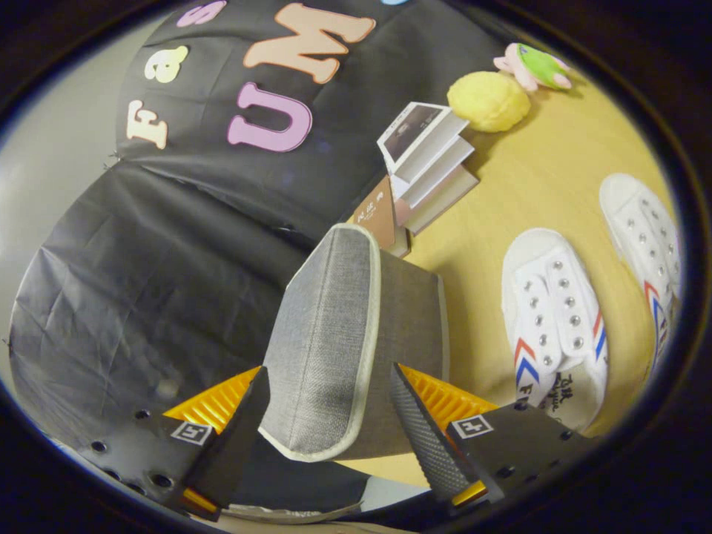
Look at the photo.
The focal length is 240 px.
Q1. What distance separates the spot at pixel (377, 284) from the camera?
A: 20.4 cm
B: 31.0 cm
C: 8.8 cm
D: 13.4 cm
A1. A

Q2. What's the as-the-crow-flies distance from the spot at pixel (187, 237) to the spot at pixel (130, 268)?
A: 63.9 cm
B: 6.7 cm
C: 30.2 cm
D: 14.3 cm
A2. C

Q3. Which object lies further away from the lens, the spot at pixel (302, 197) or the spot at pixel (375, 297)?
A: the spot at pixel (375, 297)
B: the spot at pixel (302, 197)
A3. B

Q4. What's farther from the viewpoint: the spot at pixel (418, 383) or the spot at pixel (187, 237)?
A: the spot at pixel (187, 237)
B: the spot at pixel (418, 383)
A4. A

